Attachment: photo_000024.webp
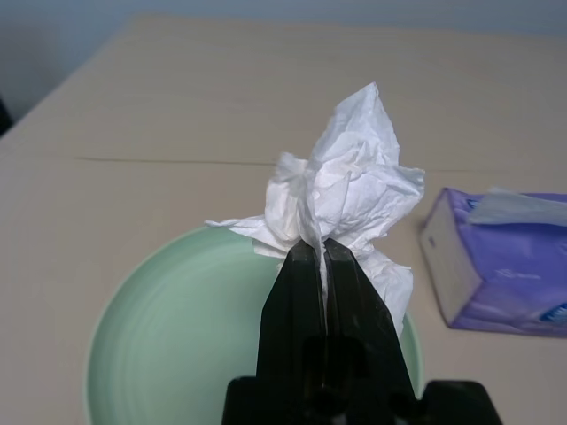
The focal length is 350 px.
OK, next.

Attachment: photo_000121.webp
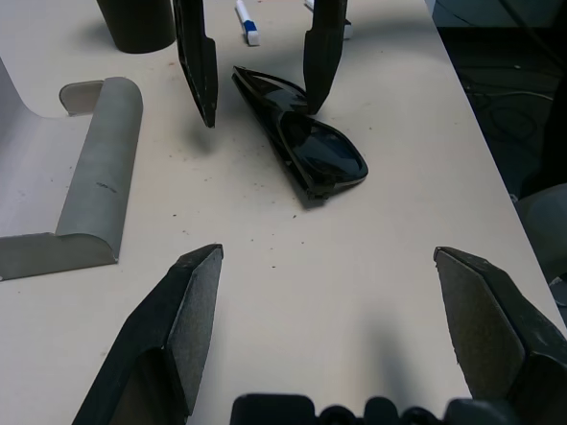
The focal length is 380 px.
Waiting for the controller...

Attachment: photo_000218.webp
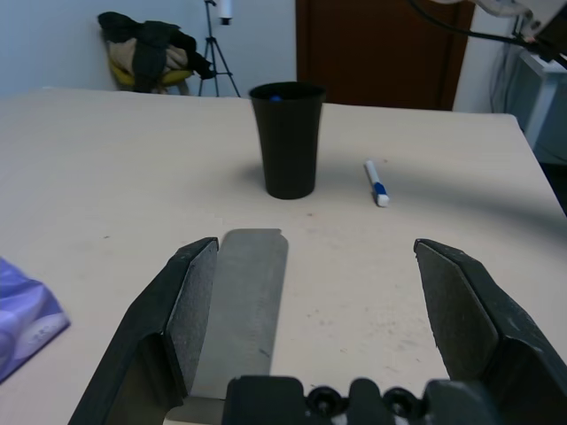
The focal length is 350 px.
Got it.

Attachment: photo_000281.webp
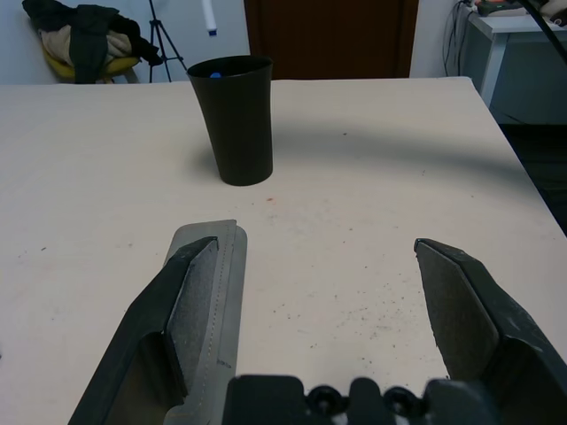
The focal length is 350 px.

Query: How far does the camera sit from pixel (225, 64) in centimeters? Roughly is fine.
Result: about 36 cm
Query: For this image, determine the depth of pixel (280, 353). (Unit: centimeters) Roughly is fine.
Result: about 21 cm
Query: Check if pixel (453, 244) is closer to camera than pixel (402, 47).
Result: yes
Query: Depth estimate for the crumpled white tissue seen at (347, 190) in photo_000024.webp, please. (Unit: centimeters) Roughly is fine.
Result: about 12 cm
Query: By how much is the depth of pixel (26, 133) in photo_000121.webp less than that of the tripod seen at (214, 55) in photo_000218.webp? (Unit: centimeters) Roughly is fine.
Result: 202 cm
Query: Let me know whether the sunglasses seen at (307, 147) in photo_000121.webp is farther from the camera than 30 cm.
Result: no
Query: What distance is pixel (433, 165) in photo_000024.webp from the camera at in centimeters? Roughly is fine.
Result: about 41 cm
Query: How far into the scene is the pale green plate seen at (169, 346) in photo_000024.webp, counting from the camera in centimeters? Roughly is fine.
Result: about 22 cm
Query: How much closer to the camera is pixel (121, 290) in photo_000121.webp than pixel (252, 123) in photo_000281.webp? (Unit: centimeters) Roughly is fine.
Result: 15 cm
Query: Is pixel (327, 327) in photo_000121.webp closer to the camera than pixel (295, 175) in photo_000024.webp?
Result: no
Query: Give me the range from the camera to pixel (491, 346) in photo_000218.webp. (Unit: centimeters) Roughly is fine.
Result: about 7 cm
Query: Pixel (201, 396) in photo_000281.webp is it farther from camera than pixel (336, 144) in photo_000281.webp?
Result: no
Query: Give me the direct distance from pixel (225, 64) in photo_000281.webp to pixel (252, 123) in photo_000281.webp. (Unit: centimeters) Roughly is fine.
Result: about 8 cm
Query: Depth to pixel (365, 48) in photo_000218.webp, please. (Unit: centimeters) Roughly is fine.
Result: about 196 cm
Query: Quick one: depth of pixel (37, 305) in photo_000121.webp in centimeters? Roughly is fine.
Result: about 17 cm
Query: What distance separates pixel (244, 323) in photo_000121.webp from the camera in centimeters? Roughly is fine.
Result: about 16 cm
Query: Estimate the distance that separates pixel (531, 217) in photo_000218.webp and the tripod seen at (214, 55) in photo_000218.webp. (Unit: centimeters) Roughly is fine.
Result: about 231 cm
